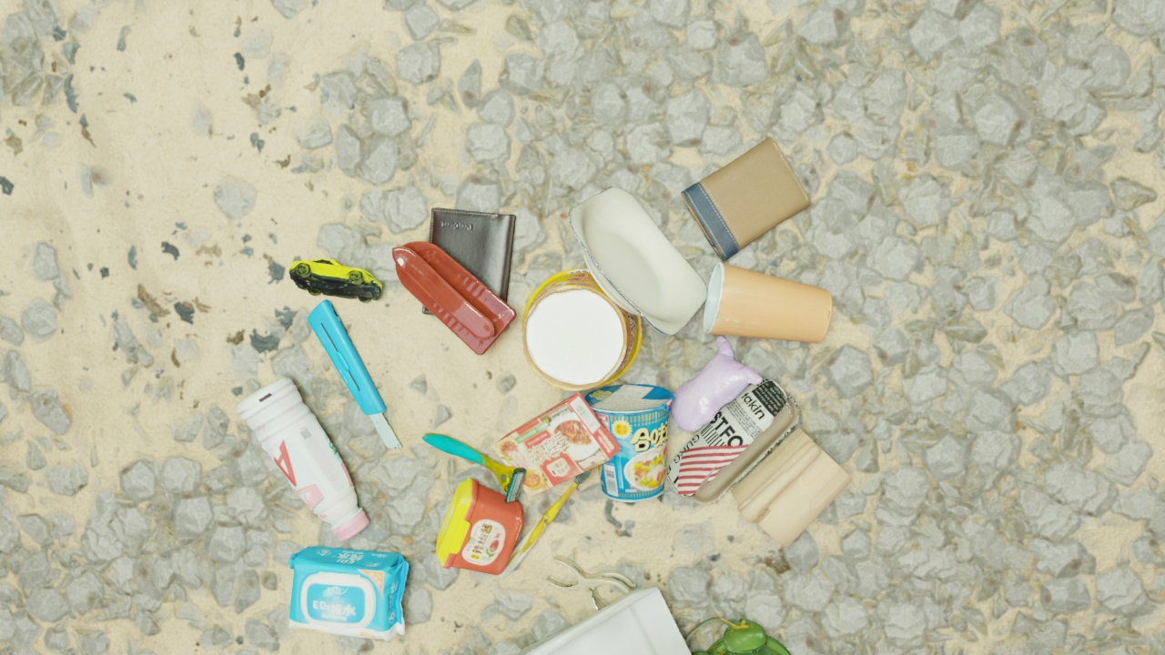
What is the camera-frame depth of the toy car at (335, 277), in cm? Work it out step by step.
Opposite edges: (288, 272), (382, 284)
Physical span across the line of sight ≈ 10.7 cm
Apparent span = sqrt((382 - 288)^2 + (284 - 272)^2) = 95 px
Focal length ≈ 840 px
Distance from the camera = focal length * physical span / apparent span = 840 * 10.7 / 95 = 94.6 cm
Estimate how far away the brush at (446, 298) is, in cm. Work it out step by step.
Opposite edges: (394, 248), (497, 338)
Physical span across the line of sight ≈ 14.8 cm
Apparent span = sqrt((497 - 394)^2 + (338 - 248)^2) = 137 px
Distance from the camera = focal length * physical span / apparent span = 840 * 14.8 / 137 = 90.7 cm
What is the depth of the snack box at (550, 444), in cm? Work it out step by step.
Opposite edges: (507, 464), (595, 412)
Physical span across the line of sight ≈ 11.1 cm
Apparent span = sqrt((595 - 507)^2 + (464 - 412)^2) = 102 px
Distance from the camera = focal length * physical span / apparent span = 840 * 11.1 / 102 = 91.4 cm
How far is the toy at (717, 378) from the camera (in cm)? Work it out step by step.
Opposite edges: (674, 423), (739, 362)
Physical span across the line of sight ≈ 9.7 cm
Apparent span = sqrt((739 - 674)^2 + (423 - 362)^2) = 89 px
Distance from the camera = focal length * physical span / apparent span = 840 * 9.7 / 89 = 91.6 cm
